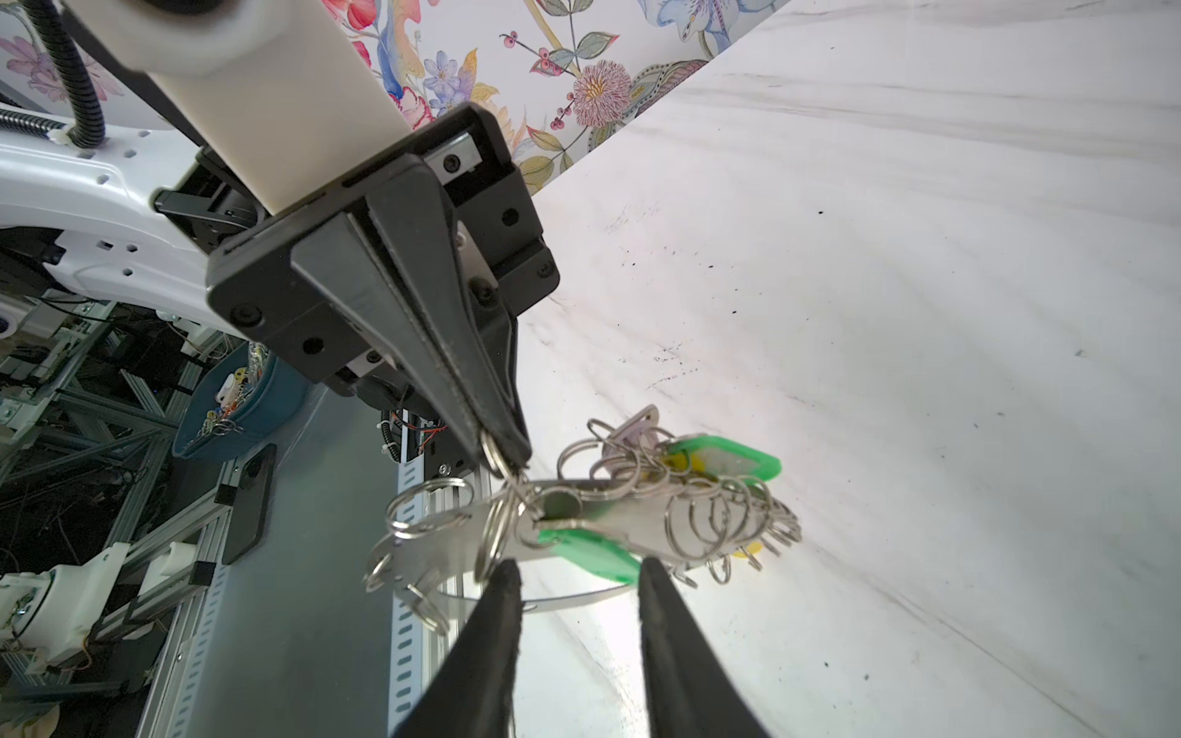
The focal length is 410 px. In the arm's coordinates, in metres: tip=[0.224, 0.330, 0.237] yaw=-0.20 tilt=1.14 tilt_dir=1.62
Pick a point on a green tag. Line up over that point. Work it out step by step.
Green tag: at (703, 447)
Where the gripper would land: (745, 628)
Error right in the image: about 0.026 m (measured parallel to the ground, though from here the point appears left of the landing spot)
Error up in the image: about 0.042 m
Image right, in the arm's axes = (cos(yaw), sin(yaw)) = (cos(-0.20), sin(-0.20)) = (0.980, -0.199)
Image up, in the arm's axes = (-sin(yaw), cos(yaw)) = (0.199, 0.980)
Move = error right * image right + error up * image up = 0.026 * (0.980, -0.199) + 0.042 * (0.199, 0.980) = (0.034, 0.036) m
New position = tip + move = (0.224, 0.330) + (0.034, 0.036) = (0.258, 0.366) m
Length of the move = sqrt(0.034^2 + 0.036^2) = 0.050 m
Lined up before the move (within 0.02 m)? 0.050 >= 0.02, so no
